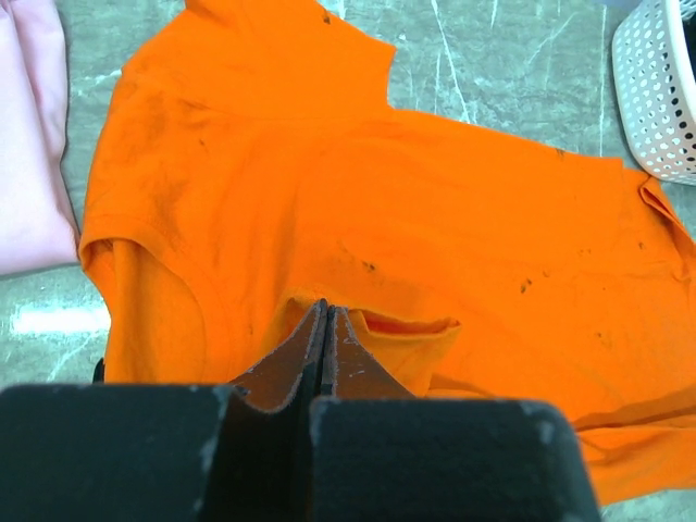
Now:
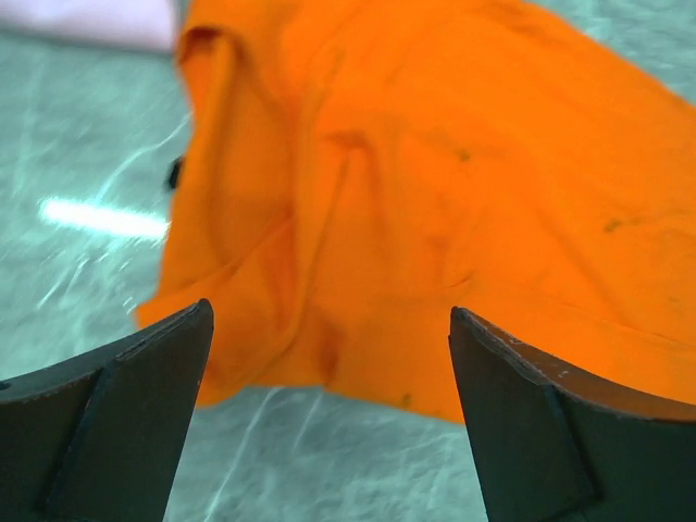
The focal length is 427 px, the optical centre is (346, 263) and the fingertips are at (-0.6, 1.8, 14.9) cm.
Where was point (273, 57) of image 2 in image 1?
[171, 237]
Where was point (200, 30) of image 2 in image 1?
[97, 240]
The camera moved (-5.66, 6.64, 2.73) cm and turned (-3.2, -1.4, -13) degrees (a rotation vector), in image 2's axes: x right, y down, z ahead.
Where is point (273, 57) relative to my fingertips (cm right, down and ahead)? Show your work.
In image 1: (171, 237)
Lens distortion: small
Corrected for the turn = (171, 237) rotated by (3.2, 1.4, 13) degrees = (195, 176)
Disparity in y = 176 - 57 = 119 px
Pixels from centre = 176 - 263 = -87 px
Depth = (focal length × move down - pixels from centre × move ahead) / disparity = (427 × 6.64 - (-87) × 2.73) / 119 = (2835.28 - (-237.51)) / 119 = 3072.79 / 119 = 25.8 cm
Right of the camera ≈ -4.5 cm
Down from the camera ≈ -12.7 cm
Offset = (right, down, depth) - fingertips = (-4.5, -12.7, 25.8) - (-0.6, 1.8, 14.9) = (-3.9, -14.5, 10.9) cm
If I closed now, would that point be between the fingertips? no
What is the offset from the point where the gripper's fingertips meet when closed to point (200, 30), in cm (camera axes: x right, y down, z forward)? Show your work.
In image 1: (97, 240)
Lens distortion: small
Corrected for the turn = (97, 240) rotated by (3.2, 1.4, 13) degrees = (123, 163)
Disparity in y = 163 - 30 = 133 px
Pixels from centre = 163 - 263 = -100 px
Depth = (focal length × move down - pixels from centre × move ahead) / disparity = (427 × 6.64 - (-100) × 2.73) / 133 = (2835.28 - (-273)) / 133 = 3108.28 / 133 = 23.4 cm
Right of the camera ≈ -8.1 cm
Down from the camera ≈ -12.9 cm
Offset = (right, down, depth) - fingertips = (-8.1, -12.9, 23.4) - (-0.6, 1.8, 14.9) = (-7.5, -14.7, 8.5) cm
If I closed now, would that point be between the fingertips? no
